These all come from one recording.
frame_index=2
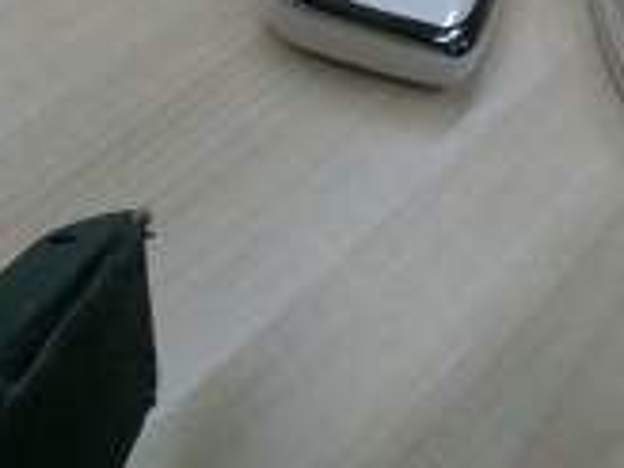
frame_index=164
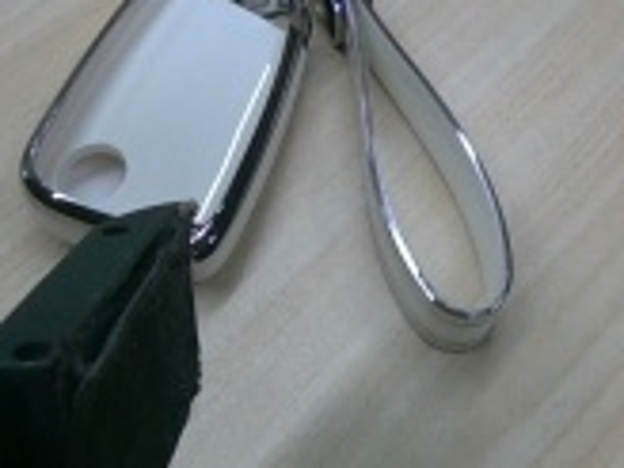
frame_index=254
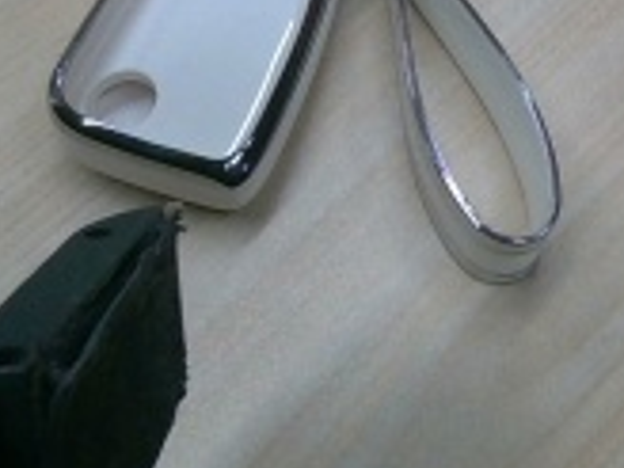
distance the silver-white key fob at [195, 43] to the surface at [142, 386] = 0.081 m
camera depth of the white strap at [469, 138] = 0.154 m
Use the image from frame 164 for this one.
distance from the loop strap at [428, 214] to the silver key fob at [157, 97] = 0.057 m
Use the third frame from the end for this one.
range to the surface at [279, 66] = 0.147 m
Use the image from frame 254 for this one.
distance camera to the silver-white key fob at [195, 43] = 0.152 m
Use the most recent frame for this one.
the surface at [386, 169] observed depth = 0.152 m
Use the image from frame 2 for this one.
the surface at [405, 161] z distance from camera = 0.137 m
